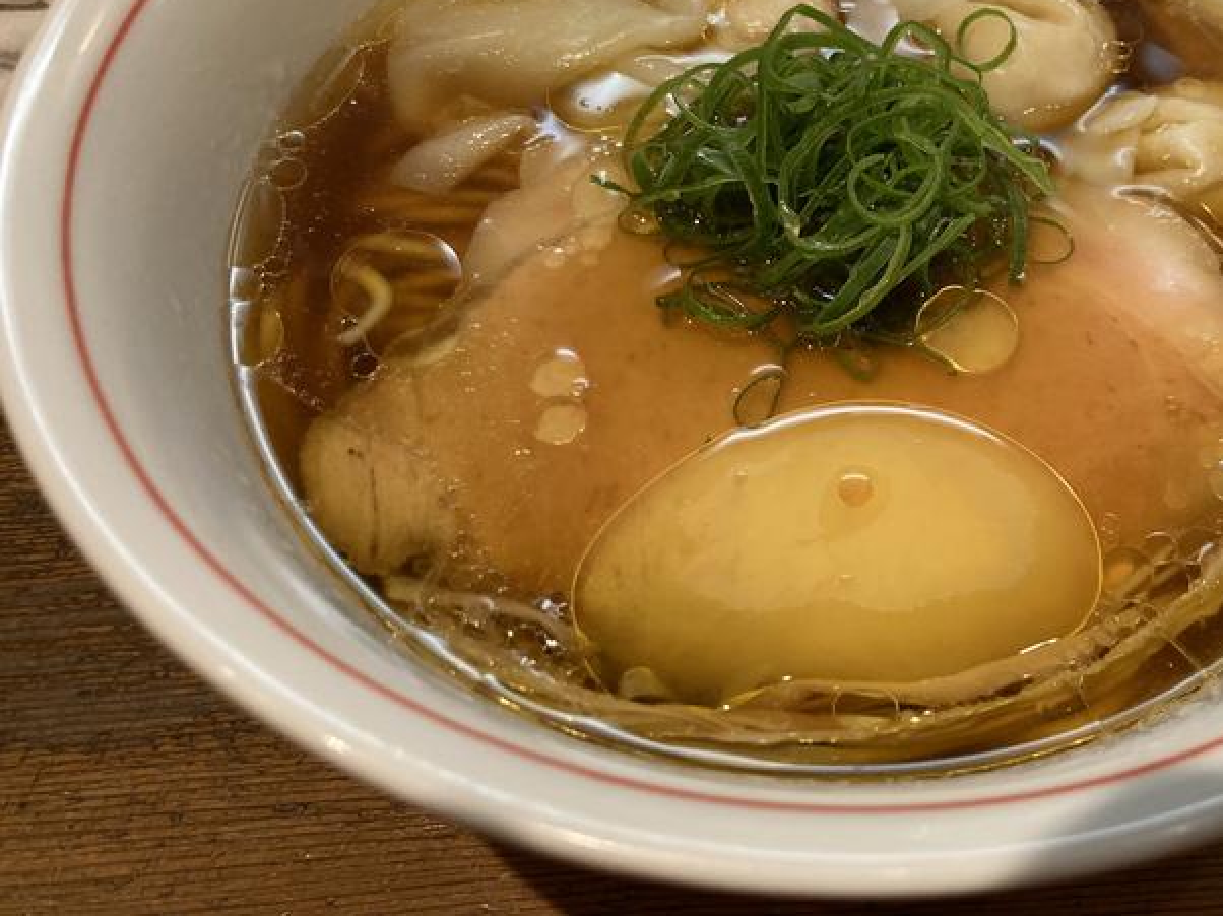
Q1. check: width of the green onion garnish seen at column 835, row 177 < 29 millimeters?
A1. No.

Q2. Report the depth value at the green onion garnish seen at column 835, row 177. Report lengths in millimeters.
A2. 261 millimeters.

